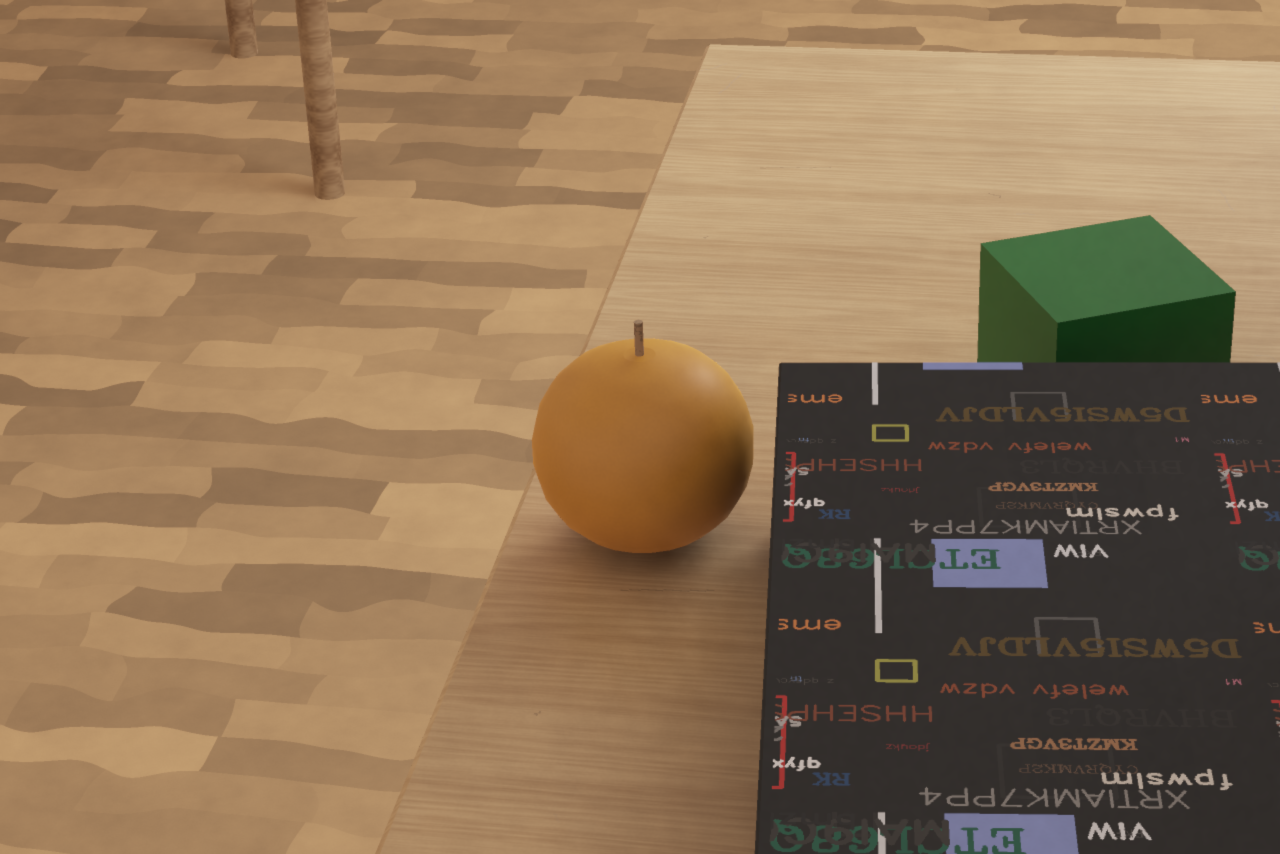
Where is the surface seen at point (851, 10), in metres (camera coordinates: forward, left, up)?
(2.875, -0.222, 0.438)

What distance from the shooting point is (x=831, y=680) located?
62.1cm

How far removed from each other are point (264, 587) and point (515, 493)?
21.0 centimetres

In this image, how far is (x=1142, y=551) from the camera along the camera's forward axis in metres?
0.664

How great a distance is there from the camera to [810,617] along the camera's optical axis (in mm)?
644

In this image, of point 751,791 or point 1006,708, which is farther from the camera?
point 751,791

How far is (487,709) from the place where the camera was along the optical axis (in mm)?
710

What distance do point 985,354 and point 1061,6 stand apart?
2107 mm

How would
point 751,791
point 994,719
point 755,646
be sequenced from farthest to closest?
1. point 755,646
2. point 751,791
3. point 994,719

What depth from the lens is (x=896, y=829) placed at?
1.880 ft

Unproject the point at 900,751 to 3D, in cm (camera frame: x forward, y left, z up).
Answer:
(59.7, -5.7, -7.1)

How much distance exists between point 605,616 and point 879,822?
18.4 cm

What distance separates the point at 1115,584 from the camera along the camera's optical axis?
2.139 feet

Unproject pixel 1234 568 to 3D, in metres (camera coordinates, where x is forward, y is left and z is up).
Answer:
(0.656, -0.143, -0.034)

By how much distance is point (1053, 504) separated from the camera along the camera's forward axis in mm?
685

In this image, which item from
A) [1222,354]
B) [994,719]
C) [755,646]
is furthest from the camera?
[1222,354]

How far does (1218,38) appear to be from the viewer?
2.770m

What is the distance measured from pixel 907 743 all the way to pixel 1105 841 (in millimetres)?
53

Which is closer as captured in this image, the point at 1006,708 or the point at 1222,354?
the point at 1006,708

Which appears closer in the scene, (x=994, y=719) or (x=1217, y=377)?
(x=994, y=719)

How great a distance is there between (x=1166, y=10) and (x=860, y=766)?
7.744 feet

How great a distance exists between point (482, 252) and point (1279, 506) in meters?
1.747

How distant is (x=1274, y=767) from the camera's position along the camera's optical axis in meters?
0.587
